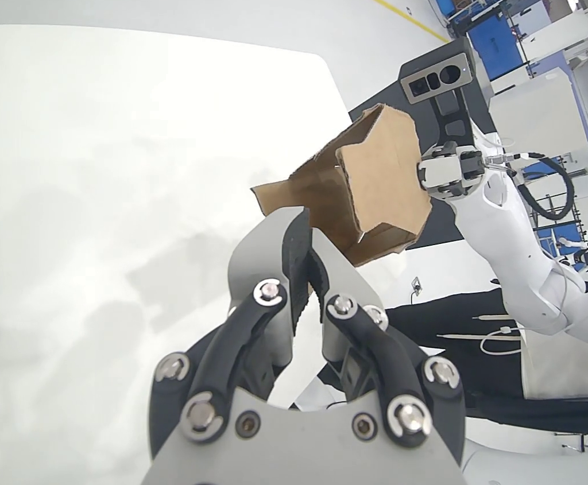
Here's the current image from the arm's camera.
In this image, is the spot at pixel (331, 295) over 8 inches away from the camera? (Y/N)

N

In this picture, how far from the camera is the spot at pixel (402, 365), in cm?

6.9

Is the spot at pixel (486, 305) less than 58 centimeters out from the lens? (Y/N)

N

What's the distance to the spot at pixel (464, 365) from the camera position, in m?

0.732

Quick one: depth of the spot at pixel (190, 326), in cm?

35.3

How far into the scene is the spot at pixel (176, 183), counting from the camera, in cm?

37.7

